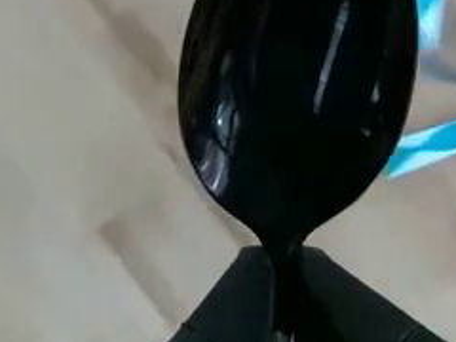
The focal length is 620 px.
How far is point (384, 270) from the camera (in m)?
0.26
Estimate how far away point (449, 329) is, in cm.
26.3
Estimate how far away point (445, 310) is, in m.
0.26
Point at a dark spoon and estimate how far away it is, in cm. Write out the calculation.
Position in the image: (303, 27)
Opposite edges: (179, 75), (381, 167)
Size in the image = √((381 - 179)² + (167 - 75)²) = 222 px
Actual size ≈ 3.3 cm
Distance = focal length · actual size / size in the image = 620 · 3.3 / 222 = 9.2 cm
